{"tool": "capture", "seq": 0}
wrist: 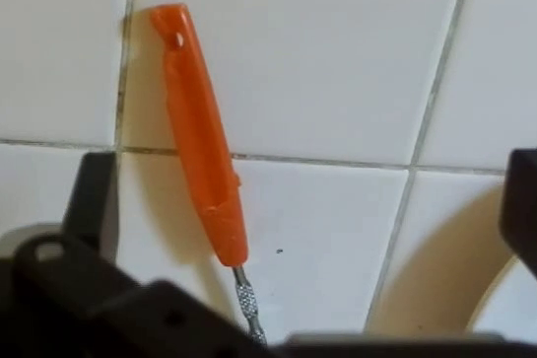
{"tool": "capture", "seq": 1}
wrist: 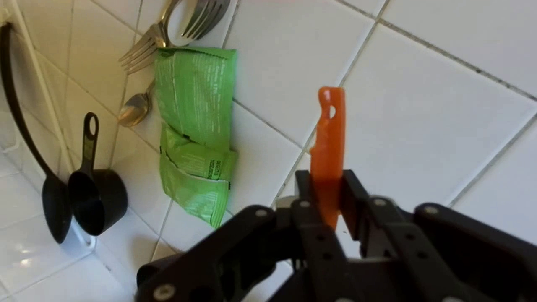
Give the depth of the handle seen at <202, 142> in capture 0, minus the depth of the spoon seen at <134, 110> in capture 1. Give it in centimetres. -10.5 centimetres
